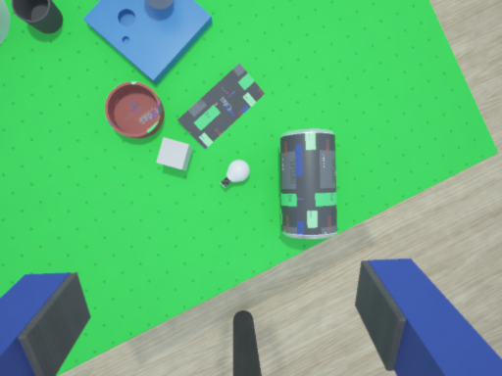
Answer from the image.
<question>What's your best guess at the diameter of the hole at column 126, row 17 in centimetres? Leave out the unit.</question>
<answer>2.1</answer>
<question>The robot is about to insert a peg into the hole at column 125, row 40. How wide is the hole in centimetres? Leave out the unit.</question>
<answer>0.9</answer>
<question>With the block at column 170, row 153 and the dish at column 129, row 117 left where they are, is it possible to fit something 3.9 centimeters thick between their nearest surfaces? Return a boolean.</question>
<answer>false</answer>
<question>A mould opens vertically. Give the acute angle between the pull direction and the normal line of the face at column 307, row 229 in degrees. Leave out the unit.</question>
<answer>18</answer>
